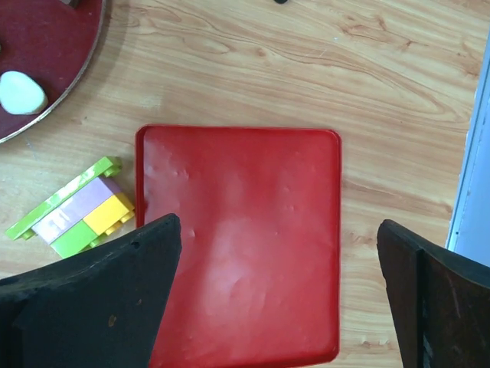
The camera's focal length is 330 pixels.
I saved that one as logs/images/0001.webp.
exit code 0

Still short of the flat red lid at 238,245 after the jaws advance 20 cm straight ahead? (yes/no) no
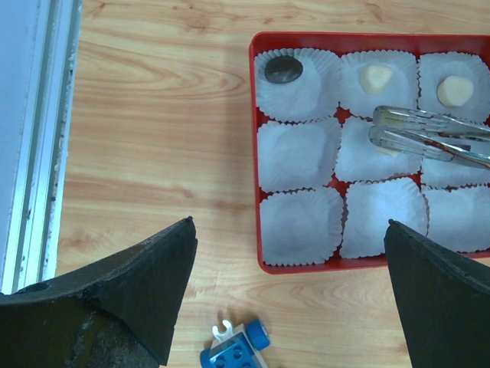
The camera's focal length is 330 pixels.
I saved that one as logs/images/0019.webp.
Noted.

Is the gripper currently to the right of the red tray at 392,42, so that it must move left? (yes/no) no
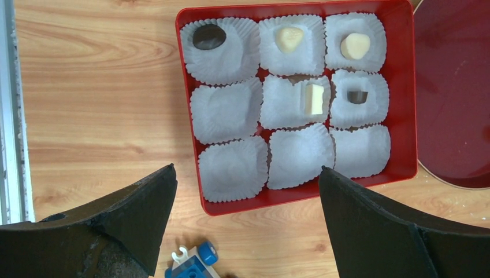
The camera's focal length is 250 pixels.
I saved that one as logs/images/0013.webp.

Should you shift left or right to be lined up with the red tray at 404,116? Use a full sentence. Horizontally, the red tray at 404,116 is offset from the gripper to the right.
